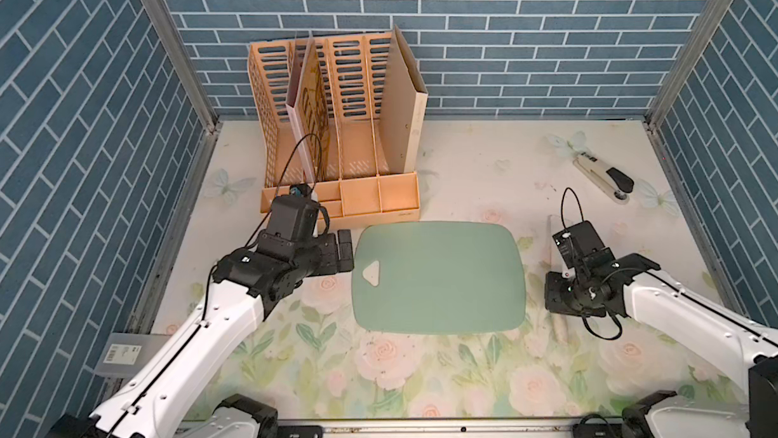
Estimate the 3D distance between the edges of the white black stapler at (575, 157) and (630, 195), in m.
0.149
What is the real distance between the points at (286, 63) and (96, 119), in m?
0.350
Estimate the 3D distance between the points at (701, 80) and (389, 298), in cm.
86.9
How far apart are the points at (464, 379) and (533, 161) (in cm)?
54.2
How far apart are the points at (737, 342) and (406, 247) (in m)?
0.624
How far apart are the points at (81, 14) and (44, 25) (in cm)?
9.4
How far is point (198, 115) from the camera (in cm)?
122.5
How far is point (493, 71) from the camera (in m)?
1.160
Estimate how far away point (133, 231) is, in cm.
93.5
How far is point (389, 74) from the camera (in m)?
1.073
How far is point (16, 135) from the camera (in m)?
0.653
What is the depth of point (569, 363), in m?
0.848
